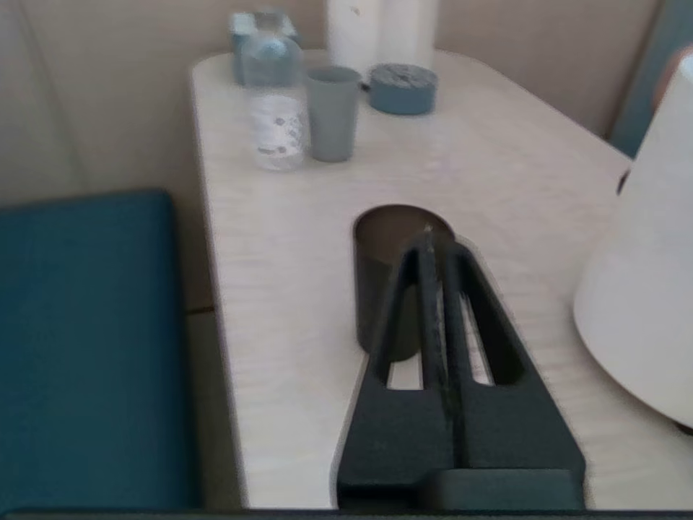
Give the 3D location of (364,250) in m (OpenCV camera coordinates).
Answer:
(0.013, -0.006, 0.328)

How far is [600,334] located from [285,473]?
10.49 inches

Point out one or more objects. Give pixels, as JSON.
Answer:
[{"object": "cup", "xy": [377, 289]}]

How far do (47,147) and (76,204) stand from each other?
0.130 m

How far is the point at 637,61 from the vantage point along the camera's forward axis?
1.333m

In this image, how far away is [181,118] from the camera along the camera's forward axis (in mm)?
1123

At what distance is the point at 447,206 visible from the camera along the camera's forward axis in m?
0.594

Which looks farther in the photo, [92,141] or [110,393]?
[92,141]

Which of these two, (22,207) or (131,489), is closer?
(131,489)

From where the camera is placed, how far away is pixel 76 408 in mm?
692

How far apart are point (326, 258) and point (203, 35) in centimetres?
76.0

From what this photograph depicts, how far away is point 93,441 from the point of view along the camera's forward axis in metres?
0.651

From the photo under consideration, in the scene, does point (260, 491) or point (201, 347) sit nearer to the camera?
point (260, 491)

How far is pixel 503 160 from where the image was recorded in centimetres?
70.2

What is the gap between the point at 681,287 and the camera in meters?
0.293

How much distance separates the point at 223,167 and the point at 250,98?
0.102 metres

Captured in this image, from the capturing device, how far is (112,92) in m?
1.046

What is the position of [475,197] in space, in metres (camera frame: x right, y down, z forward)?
(0.171, -0.083, 0.613)
